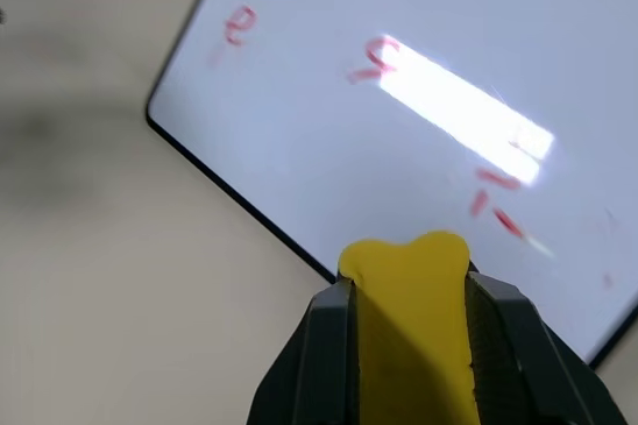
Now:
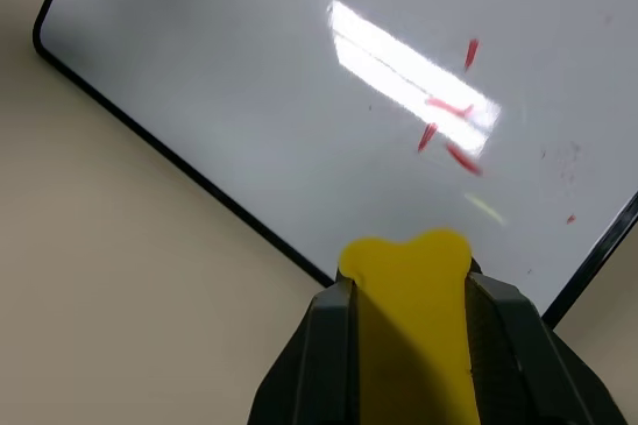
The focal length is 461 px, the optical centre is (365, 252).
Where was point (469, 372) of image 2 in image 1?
on the gripper
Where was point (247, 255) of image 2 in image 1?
[284, 286]
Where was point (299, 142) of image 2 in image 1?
[328, 190]
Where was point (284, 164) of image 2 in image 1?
[315, 209]
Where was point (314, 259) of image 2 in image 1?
hidden
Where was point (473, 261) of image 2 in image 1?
on the gripper
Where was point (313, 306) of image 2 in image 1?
on the gripper
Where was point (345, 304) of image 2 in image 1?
on the gripper
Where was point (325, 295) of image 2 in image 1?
on the gripper
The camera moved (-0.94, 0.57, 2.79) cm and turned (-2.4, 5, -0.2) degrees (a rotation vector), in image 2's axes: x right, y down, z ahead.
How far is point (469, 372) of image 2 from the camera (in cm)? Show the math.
Same point in image 1: it moves with the camera, so can't triangulate
Depth ≈ 9.1 cm
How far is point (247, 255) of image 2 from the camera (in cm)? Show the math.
Same point in image 1: (284, 286)
Lens distortion: small
Corrected for the turn = (284, 286) rotated by (2.4, -5, 0.2) degrees = (242, 267)
Parallax in y = 267 - 255 = 12 px
Pixels from centre = 267 - 252 = 15 px
Depth = (focal length · move down - pixels from centre · move ahead) / parallax = (461 · 0.57 - 15 · 2.79) / 12 = (262.77 - 41.85) / 12 = 220.92 / 12 = 18.4 cm
